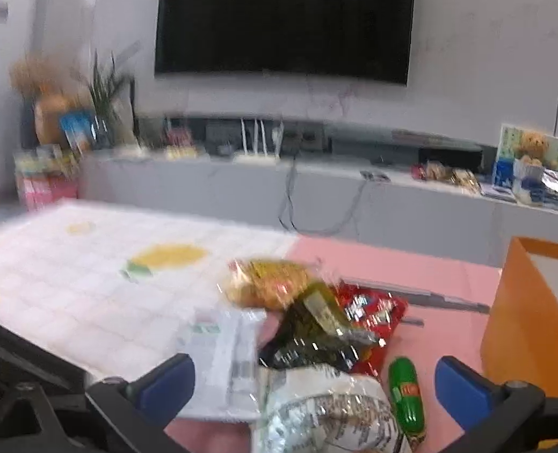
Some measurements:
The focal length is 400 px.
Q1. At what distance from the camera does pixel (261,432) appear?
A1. 0.21m

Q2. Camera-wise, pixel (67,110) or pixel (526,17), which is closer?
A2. pixel (526,17)

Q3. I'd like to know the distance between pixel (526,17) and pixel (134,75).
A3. 1.95m

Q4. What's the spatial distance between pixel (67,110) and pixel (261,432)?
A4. 2.29m

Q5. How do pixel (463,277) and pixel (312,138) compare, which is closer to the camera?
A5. pixel (463,277)

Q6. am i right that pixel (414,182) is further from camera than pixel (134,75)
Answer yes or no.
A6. no

